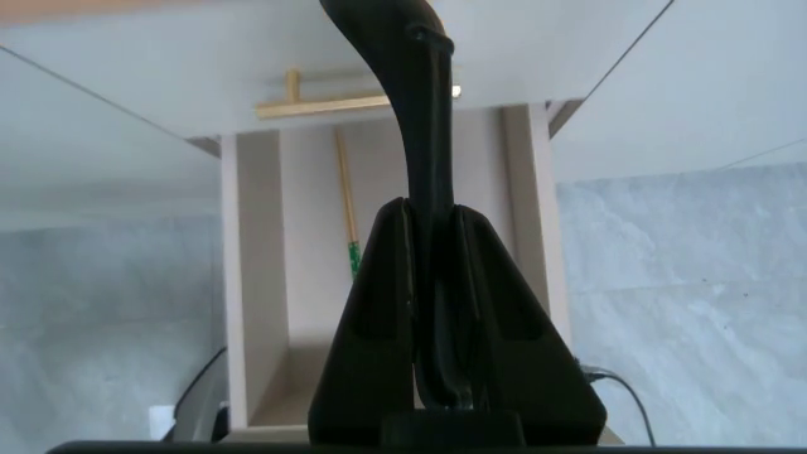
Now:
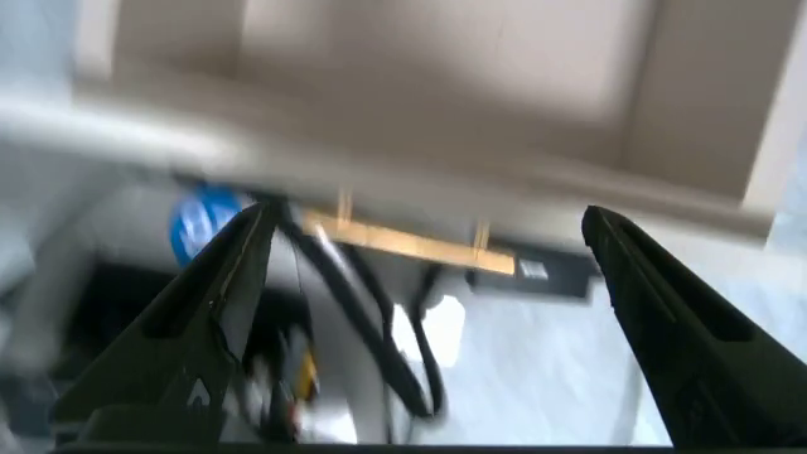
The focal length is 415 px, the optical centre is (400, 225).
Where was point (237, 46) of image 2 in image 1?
[288, 347]
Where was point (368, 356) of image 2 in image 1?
out of view
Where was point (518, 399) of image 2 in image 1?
out of view
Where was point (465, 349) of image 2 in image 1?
out of view
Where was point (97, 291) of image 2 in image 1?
out of view
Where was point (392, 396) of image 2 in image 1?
out of view
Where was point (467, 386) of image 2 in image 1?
out of view
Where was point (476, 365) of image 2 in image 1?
out of view
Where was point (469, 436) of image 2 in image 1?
out of view
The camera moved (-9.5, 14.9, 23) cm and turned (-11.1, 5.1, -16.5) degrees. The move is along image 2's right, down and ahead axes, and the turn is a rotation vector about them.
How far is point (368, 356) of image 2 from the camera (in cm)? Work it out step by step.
Match in image 1: out of view, so can't triangulate
Estimated depth ≈ 51.8 cm
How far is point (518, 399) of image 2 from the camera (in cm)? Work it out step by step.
Match in image 1: out of view, so can't triangulate
Estimated depth ≈ 77.2 cm
